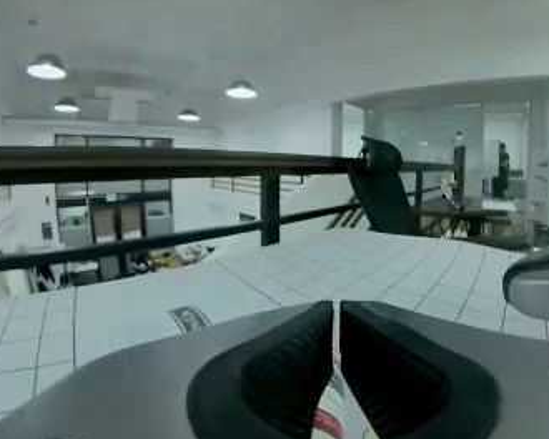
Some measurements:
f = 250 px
Of the spot at (483, 15) and the spot at (330, 47), the one sitting further away is the spot at (330, 47).
The Euclidean distance from the spot at (103, 187) to the spot at (395, 17) measures 787 cm.
The straight-line distance between the spot at (300, 167) and the spot at (326, 143) is 372 cm.
Weighing the spot at (395, 17) against the spot at (300, 167) for camera distance, the nearer is the spot at (300, 167).
Of the spot at (346, 7) and the spot at (326, 143), the one in front from the camera's view is the spot at (346, 7).
The camera sees the spot at (103, 187) at a depth of 665 cm.
